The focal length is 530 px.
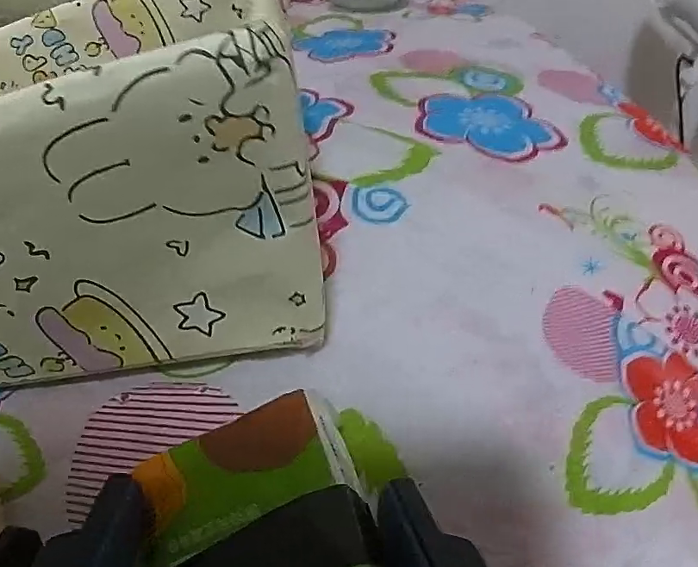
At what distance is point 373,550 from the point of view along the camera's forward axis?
0.294ft

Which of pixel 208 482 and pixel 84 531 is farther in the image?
pixel 208 482

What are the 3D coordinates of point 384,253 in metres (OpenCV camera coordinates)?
(0.013, -0.011, 0.195)

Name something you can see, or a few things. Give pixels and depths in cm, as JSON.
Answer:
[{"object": "cartoon-print box", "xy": [57, 246], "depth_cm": 11.8}, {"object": "desk", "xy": [522, 298], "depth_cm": 17.6}]

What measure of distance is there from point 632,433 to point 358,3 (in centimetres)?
45.2

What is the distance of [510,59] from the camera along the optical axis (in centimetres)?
35.3

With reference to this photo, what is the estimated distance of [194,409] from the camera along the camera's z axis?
0.147 metres

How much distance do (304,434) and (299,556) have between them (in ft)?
0.089

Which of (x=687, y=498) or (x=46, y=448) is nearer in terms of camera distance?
(x=687, y=498)

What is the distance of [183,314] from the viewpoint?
0.466 ft

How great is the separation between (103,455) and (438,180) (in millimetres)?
173

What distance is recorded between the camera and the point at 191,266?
13.1 centimetres

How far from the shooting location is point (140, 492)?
0.328ft

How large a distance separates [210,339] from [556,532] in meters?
0.109

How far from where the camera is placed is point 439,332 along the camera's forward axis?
0.166m

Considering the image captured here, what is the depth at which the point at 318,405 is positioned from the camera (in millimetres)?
116

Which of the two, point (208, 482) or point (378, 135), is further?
point (378, 135)

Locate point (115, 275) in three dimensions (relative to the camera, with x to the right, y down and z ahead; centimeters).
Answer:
(-6.0, -0.3, 12.8)
